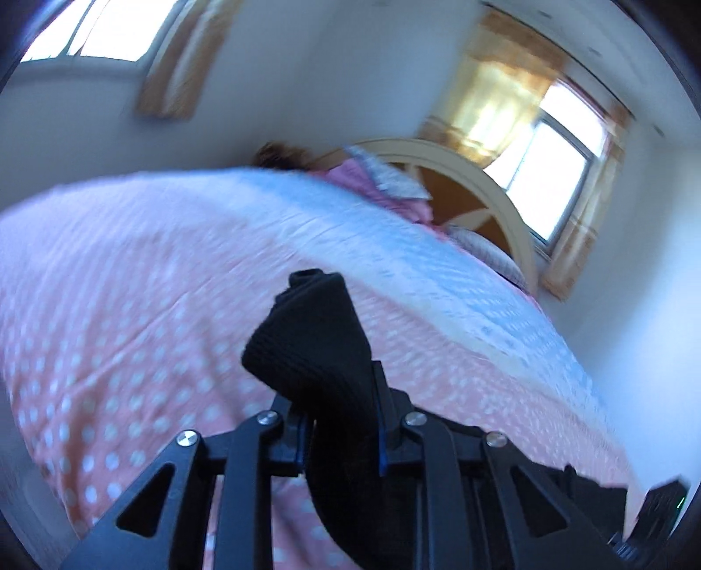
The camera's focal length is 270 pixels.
Prompt: From the camera, how far is the surface at column 526, row 333? Roughly is fine.
Response: Depth: 62cm.

Prompt: How much distance lies between the surface at column 401, row 161 and the surface at column 277, row 466, point to point? Roughly is fine.
Response: Close to 183cm.

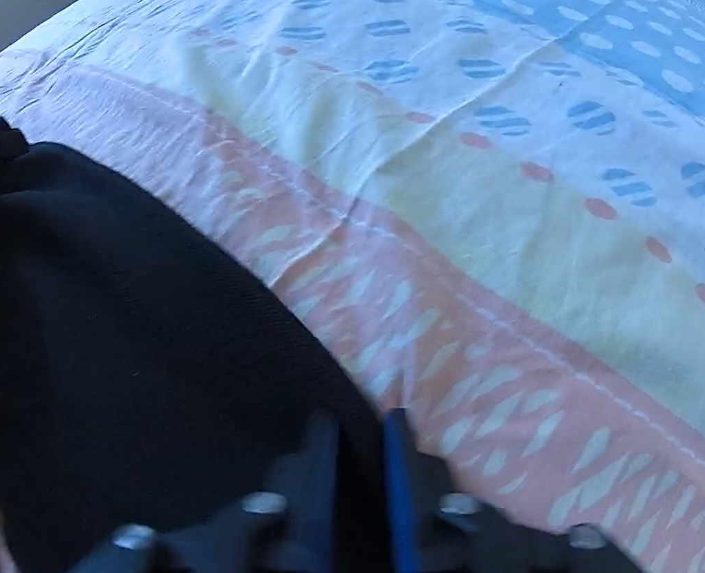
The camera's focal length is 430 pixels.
Prompt: From the camera, how far is the surface at column 674, row 43? Roughly is fine.
Response: Depth: 27cm.

Prompt: How much distance lies between the surface at column 452, row 111 and the surface at column 18, row 146, point to point? Roughly is fine.
Response: Close to 27cm.

